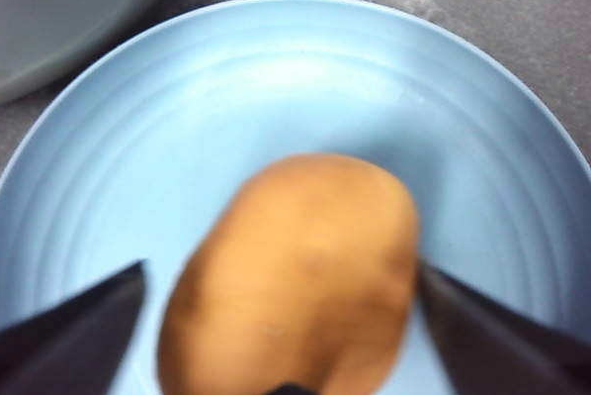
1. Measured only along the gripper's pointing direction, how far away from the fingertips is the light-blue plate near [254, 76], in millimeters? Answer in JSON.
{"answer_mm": 55}
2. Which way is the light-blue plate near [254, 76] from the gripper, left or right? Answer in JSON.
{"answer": "left"}
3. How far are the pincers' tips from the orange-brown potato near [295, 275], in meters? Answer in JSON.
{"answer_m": 0.032}
